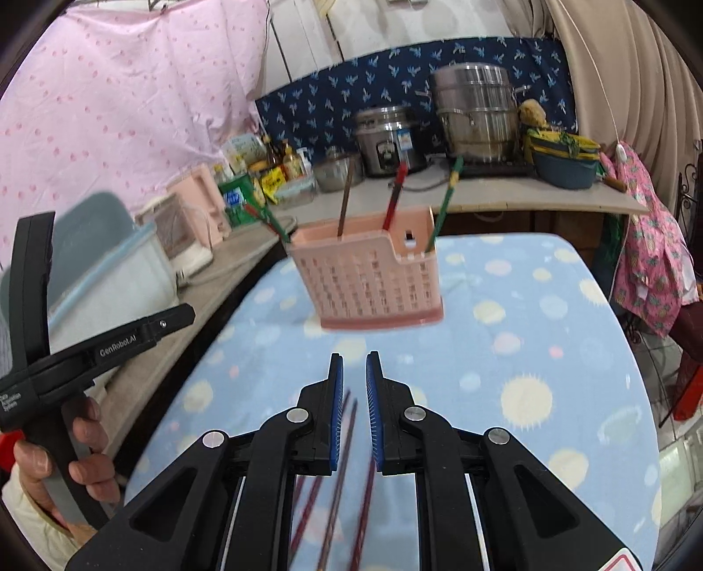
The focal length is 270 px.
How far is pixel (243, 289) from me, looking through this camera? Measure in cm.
58.9
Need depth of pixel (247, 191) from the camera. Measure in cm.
78.5
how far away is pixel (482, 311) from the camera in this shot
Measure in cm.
35.6
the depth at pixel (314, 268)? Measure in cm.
35.3
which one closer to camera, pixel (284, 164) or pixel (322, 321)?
pixel (322, 321)
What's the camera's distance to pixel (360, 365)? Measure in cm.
34.7
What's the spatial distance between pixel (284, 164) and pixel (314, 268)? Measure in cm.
91.7
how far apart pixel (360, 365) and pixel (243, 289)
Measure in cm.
37.0
